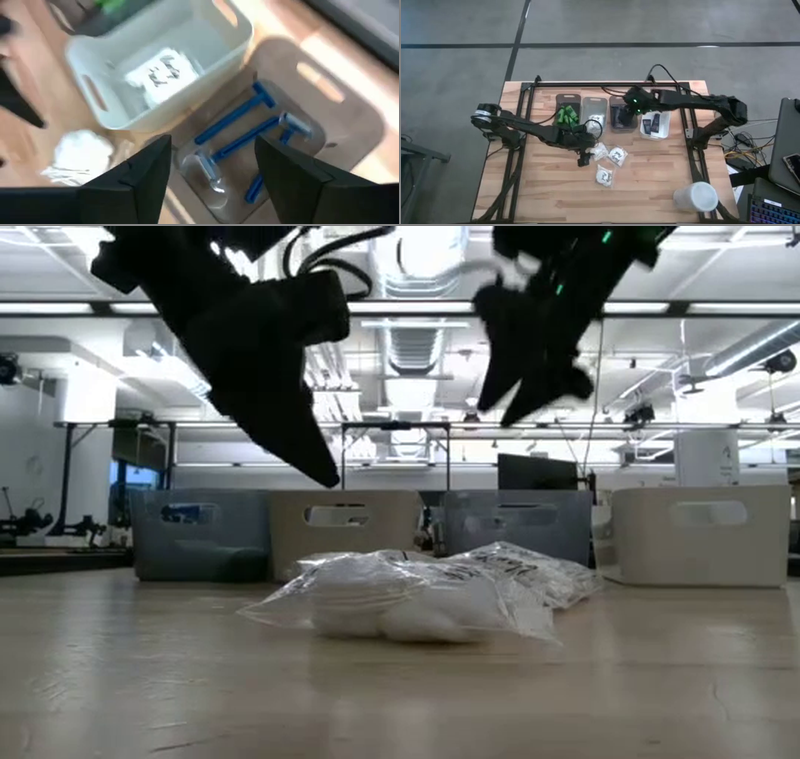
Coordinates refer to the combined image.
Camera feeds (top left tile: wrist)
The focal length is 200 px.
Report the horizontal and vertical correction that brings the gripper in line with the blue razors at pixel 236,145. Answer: Shift 3.6 cm to the right and 7.4 cm down.
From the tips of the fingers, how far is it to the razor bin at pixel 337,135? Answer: My estimate: 18.9 cm.
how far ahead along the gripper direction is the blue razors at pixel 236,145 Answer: I'd say 12.6 cm.
